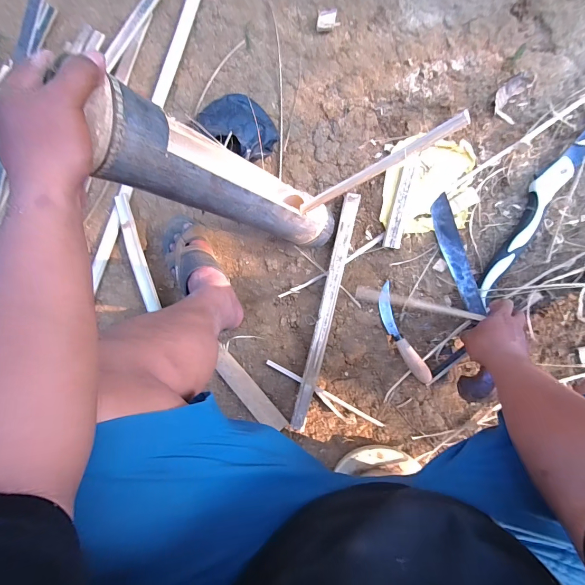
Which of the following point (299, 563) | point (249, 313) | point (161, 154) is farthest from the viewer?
point (249, 313)

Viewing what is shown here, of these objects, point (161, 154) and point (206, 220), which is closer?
point (161, 154)

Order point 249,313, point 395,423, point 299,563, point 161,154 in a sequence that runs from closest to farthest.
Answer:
1. point 299,563
2. point 161,154
3. point 395,423
4. point 249,313

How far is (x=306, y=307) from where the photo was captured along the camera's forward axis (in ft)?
2.31

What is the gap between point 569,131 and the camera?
619mm

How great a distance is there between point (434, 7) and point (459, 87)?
0.17 m

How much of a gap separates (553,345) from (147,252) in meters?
0.86

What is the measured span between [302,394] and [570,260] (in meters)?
0.55

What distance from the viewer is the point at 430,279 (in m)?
0.66

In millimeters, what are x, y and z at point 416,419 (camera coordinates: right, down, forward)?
(242, 248, 643)

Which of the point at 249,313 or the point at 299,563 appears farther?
the point at 249,313

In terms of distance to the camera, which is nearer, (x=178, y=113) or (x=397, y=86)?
(x=397, y=86)

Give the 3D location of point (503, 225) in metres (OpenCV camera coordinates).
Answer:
(0.403, -0.129, 0.632)

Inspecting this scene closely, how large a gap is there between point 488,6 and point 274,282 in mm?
695

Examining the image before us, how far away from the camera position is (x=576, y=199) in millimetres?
621

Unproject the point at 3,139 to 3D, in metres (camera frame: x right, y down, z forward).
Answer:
(-0.216, -0.114, 0.247)

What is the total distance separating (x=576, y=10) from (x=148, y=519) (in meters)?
1.03

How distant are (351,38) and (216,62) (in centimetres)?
30.7

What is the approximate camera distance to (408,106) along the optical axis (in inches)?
26.91

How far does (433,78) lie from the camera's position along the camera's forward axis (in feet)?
2.21

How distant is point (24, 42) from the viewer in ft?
2.42

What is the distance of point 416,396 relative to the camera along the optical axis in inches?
25.60

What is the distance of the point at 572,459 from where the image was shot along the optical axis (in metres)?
0.28
